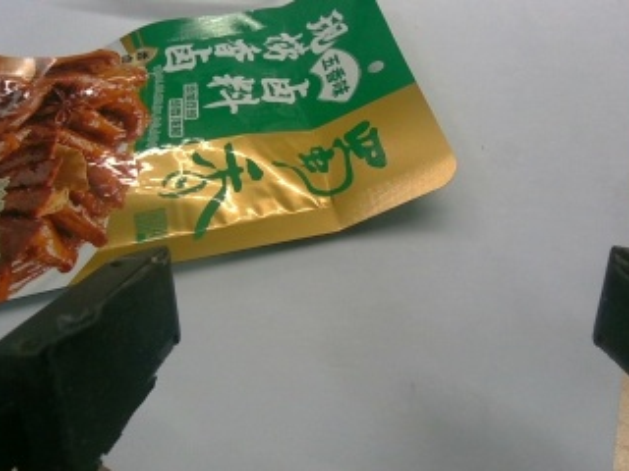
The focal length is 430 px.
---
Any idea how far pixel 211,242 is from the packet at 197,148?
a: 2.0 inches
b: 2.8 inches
a
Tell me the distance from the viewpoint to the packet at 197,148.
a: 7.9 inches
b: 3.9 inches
a
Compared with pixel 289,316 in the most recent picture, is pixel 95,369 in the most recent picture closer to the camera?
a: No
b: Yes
b
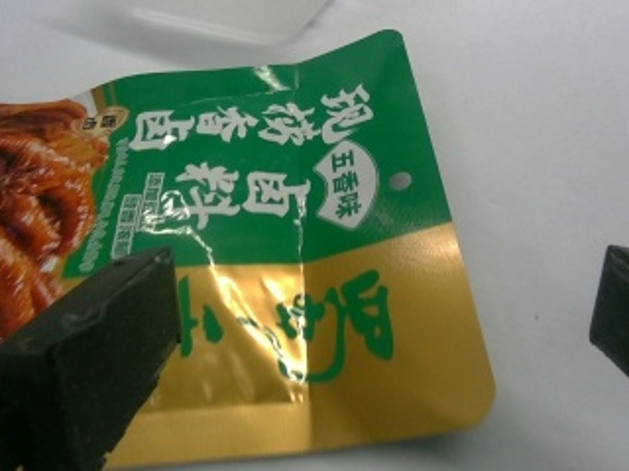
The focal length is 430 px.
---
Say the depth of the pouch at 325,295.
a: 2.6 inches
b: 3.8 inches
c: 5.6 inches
c
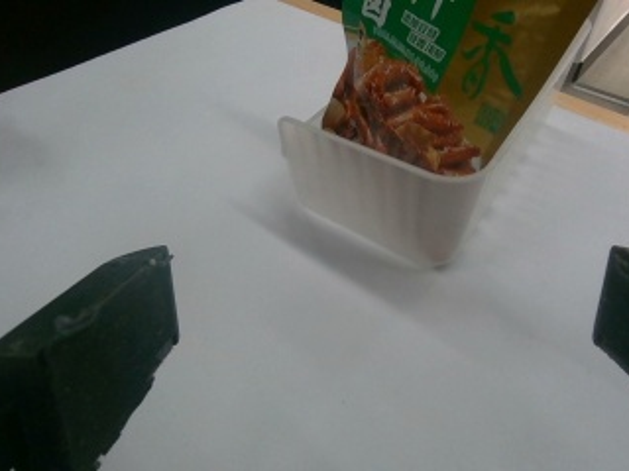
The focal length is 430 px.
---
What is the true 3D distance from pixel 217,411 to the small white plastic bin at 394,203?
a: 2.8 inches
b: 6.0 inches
b
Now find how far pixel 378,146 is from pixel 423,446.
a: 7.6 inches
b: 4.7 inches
a
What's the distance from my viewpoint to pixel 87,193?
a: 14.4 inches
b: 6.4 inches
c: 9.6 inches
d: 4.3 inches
a
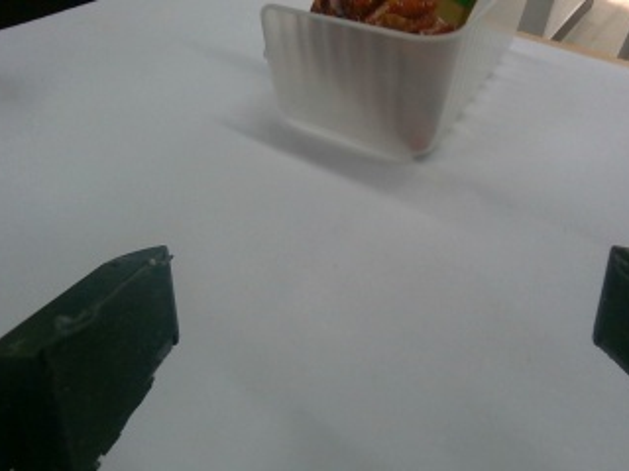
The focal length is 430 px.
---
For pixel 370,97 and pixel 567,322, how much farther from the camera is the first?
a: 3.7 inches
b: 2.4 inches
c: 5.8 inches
b
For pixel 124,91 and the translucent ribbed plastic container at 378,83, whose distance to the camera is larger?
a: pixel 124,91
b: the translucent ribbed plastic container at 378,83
a
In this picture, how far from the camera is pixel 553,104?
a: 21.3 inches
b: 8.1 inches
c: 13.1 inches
c
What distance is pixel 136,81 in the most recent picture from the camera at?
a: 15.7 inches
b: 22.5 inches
a
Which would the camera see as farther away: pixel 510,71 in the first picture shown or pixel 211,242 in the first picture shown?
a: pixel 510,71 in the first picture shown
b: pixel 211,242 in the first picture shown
a
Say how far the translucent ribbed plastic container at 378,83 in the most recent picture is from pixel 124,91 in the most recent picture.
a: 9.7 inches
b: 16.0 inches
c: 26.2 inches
a
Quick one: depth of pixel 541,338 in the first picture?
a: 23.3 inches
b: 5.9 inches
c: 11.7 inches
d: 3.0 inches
b
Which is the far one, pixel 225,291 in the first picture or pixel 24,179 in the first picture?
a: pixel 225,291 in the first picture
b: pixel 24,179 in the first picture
b
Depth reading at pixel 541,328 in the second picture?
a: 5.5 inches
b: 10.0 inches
a
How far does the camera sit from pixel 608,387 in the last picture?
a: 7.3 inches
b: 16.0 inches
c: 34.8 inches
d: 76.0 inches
a
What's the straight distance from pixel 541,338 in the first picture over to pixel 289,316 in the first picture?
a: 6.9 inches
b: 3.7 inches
b
